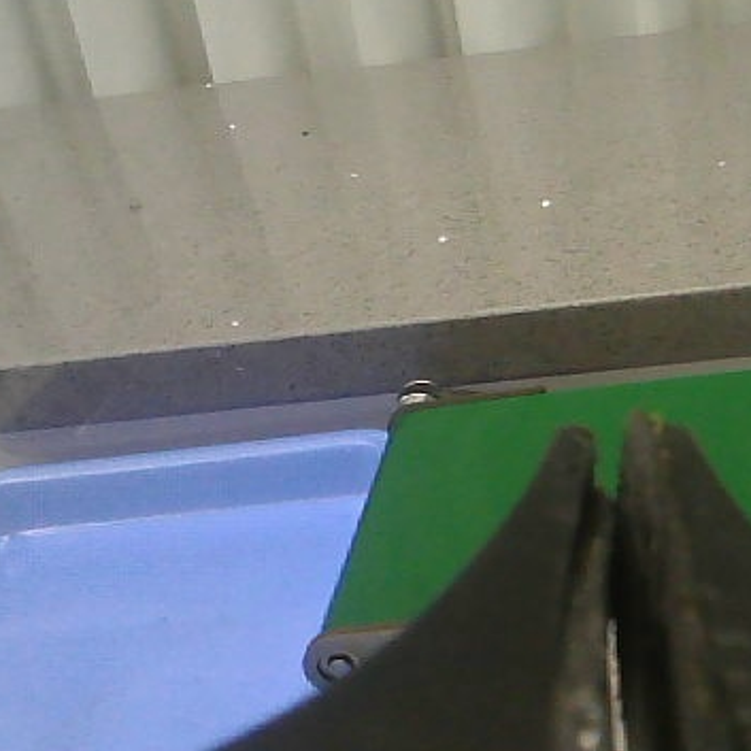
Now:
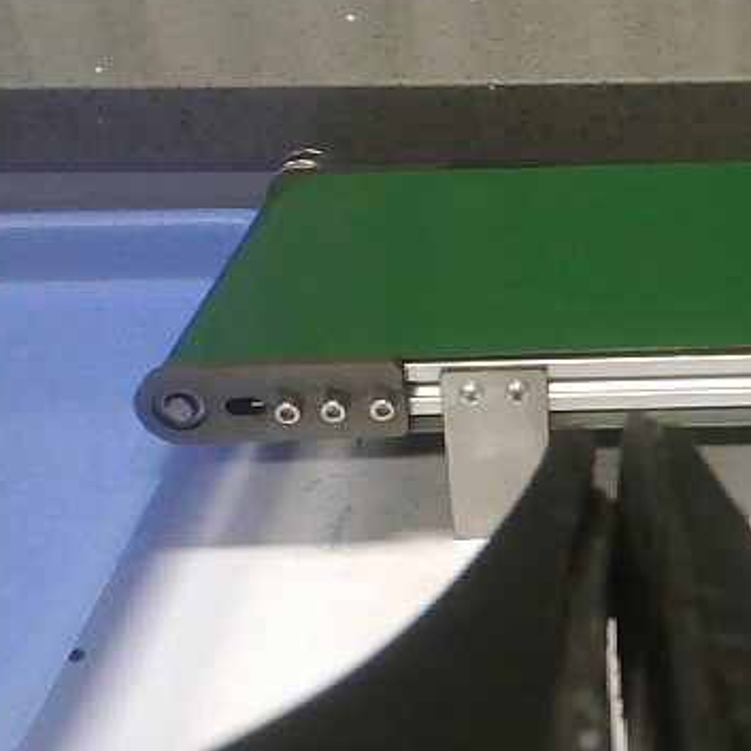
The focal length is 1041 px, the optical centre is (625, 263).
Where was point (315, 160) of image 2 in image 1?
[427, 391]
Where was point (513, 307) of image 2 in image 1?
hidden
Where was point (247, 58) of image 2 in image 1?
[359, 296]
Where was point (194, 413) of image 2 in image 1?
[351, 669]
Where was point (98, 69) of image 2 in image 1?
[235, 322]
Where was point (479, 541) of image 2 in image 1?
out of view
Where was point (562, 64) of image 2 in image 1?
[633, 277]
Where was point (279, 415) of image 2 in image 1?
hidden
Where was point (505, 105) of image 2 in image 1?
[586, 322]
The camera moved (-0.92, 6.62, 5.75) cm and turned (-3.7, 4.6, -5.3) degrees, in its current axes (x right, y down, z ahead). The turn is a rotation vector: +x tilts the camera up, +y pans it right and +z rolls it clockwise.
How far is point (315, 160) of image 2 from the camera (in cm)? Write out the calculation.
Match in image 1: (427, 391)
Lens distortion: small
Corrected for the turn = (427, 391) rotated by (3.7, -4.6, 5.3) degrees = (332, 302)
Disparity in y = 302 - 160 = 142 px
Pixels from centre = 302 - 263 = 39 px
Depth = (focal length * move down - pixels from centre * move ahead) / disparity = (1041 * 6.62 - 39 * 5.75) / 142 = (6891.42 - 224.25) / 142 = 6667.17 / 142 = 47.0 cm
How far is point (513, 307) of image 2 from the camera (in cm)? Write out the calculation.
Match in image 1: hidden, so can't triangulate
Depth by eye ~ 35.5 cm
